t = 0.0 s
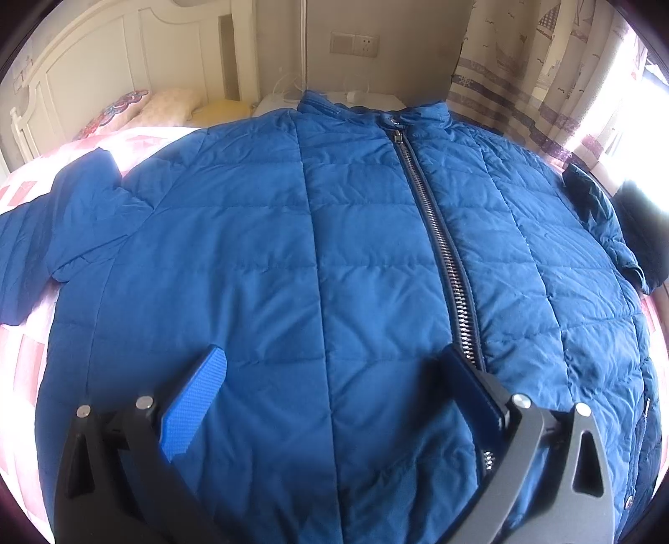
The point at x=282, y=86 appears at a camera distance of 753 millimetres.
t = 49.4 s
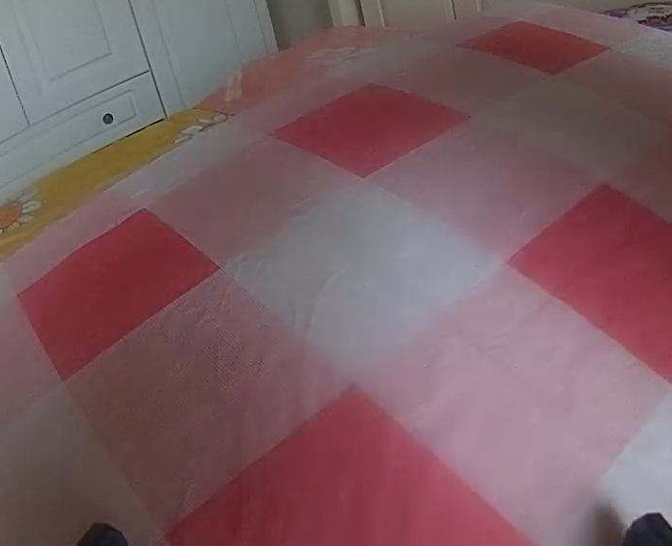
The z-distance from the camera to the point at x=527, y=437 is 123 millimetres.
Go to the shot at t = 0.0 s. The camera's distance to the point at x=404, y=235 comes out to 147 millimetres.
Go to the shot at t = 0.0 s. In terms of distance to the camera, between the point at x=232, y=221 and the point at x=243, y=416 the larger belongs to the point at x=232, y=221.
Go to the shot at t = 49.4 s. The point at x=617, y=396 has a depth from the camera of 128 millimetres.
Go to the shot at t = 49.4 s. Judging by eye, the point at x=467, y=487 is 116 millimetres from the camera.
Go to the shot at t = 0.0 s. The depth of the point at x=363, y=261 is 135 millimetres.
